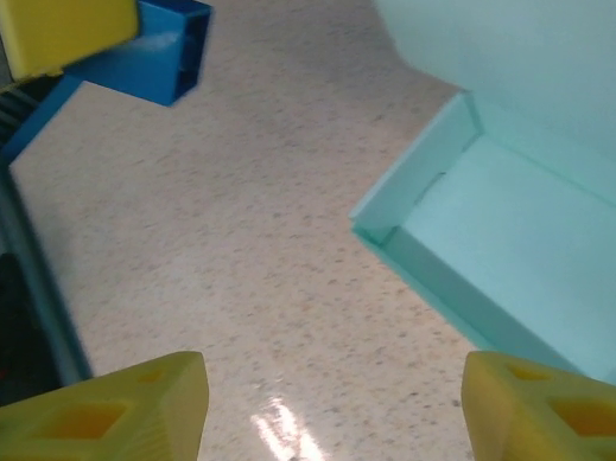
Up or down, and how much, to bring the fingers in line with the small dark blue block in the wrist camera picture (m)? Tell me briefly. -> 0.044 metres up in the tool frame.
The small dark blue block is on the left or the right of the end effector? Tell me briefly. -> The small dark blue block? left.
How deep is the small dark blue block relative to the fingertips, in the gripper's pointing direction (m)? Tell me briefly. -> Approx. 0.089 metres.
